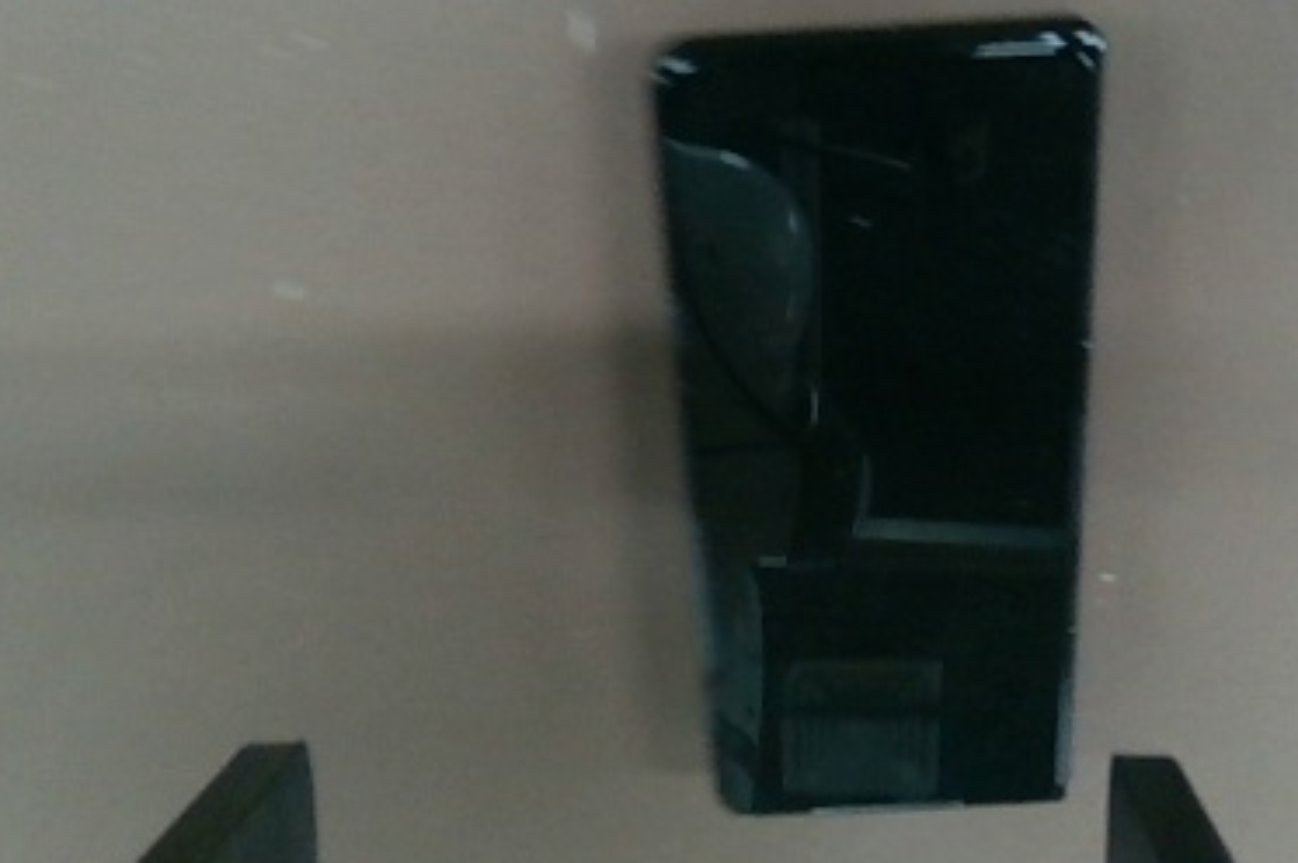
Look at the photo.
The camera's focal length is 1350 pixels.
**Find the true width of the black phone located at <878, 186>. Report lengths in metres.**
Probably around 0.070 metres.

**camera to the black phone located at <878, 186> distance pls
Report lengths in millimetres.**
Looks like 217 millimetres.

